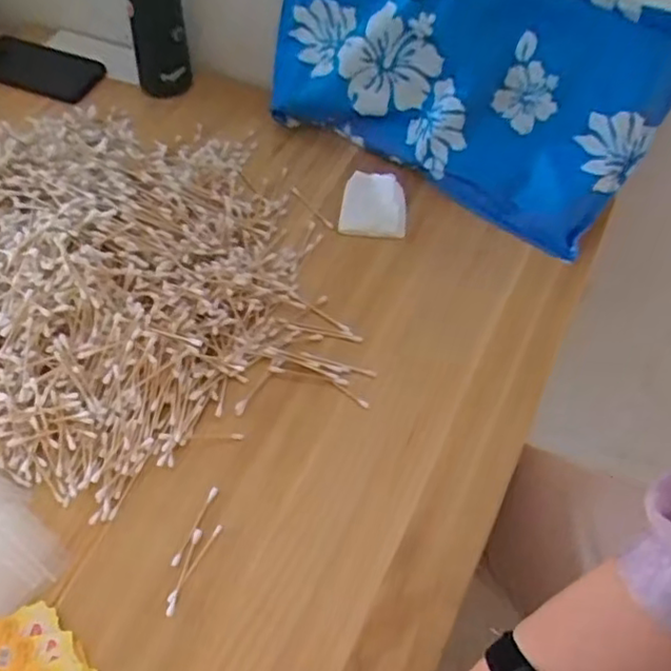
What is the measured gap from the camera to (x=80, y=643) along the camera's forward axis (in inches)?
16.19

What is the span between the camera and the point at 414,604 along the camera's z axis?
0.459 metres

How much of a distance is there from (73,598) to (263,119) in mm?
499

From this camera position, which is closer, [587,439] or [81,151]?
[81,151]

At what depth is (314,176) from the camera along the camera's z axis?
0.684 meters

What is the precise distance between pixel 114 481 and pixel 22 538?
0.079 m

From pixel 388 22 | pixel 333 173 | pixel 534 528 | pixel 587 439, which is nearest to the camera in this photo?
pixel 534 528

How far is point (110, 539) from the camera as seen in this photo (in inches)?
18.06

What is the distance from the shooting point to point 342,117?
2.215ft

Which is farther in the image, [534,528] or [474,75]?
[474,75]

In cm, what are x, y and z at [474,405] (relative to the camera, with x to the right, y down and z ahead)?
(11.2, 6.2, 55.7)

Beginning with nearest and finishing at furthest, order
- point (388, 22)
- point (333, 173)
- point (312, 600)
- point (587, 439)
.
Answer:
point (312, 600) < point (388, 22) < point (333, 173) < point (587, 439)

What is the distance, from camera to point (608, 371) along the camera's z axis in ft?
2.781

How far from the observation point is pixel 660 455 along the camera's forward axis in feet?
2.918

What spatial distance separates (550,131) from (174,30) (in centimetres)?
37.1

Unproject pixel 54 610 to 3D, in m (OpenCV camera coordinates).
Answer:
(-0.201, 0.195, 0.422)

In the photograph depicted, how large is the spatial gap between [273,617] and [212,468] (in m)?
0.128

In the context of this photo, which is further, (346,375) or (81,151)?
(81,151)

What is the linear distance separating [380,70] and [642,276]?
0.351 meters

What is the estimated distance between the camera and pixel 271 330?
0.583 meters

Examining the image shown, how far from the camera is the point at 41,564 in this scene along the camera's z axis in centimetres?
44.2

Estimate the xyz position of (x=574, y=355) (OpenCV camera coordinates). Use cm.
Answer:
(28.2, 3.3, 84.0)

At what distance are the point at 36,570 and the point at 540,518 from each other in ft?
1.265
